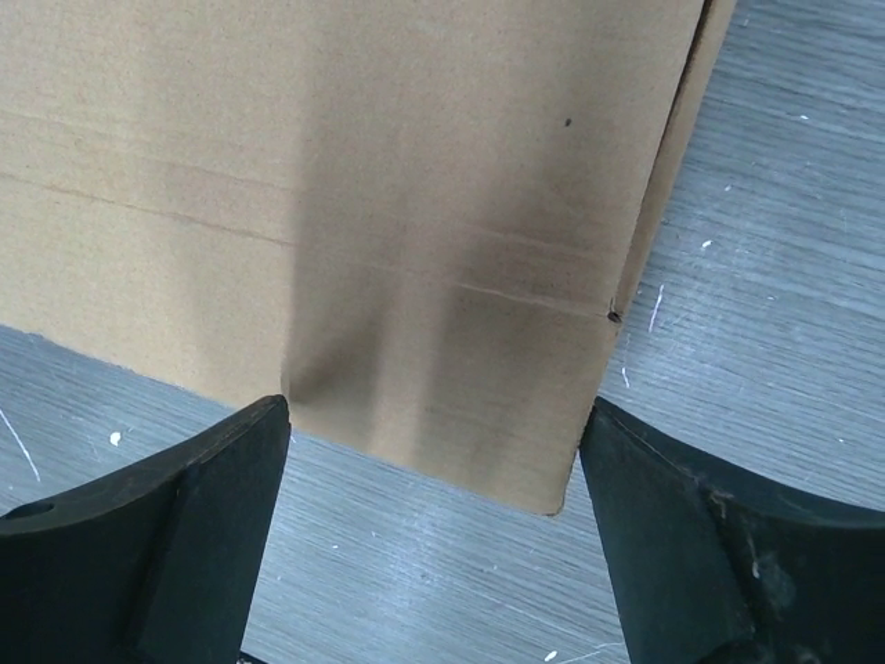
**Which way to the cardboard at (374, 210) from the tool tip, left or right? Tell me briefly.**
Confirmed: left.

**How far ahead of your fingertips is the cardboard, counting only the way the gripper faces? Answer in a sentence.**
It's 0.8 in.

